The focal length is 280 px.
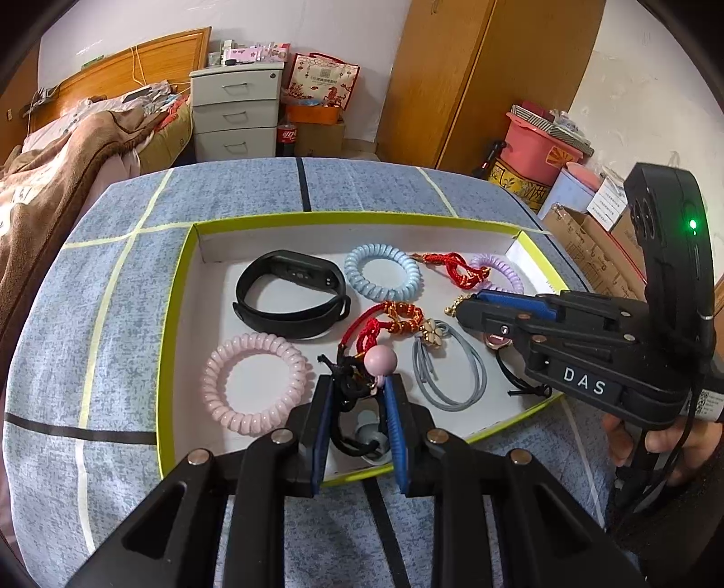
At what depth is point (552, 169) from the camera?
75.2 centimetres

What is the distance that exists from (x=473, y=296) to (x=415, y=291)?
0.133 feet

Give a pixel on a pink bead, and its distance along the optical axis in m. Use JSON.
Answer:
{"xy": [380, 361], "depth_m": 0.122}

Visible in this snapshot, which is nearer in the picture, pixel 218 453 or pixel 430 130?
pixel 218 453

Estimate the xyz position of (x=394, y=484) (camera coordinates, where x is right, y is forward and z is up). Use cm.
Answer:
(1.8, 11.3, -8.2)

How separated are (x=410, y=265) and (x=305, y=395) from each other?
11.5 cm

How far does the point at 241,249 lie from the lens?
6.77 inches

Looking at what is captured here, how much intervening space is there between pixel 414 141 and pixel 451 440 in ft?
4.21

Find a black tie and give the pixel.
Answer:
(351, 398)

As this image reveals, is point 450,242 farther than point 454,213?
No

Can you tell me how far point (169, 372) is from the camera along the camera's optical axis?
9.9 centimetres

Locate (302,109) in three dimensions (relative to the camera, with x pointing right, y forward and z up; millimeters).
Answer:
(-285, 1126, 1032)

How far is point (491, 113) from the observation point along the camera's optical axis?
752 mm

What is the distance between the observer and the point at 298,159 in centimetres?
28.6

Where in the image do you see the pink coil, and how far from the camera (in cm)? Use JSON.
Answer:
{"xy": [256, 389], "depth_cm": 12.7}

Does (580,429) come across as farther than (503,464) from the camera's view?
Yes

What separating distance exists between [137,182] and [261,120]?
39.52 inches

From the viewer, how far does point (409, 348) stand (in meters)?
0.16

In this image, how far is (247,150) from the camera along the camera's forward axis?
104.6 cm

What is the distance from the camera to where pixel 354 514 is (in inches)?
4.01
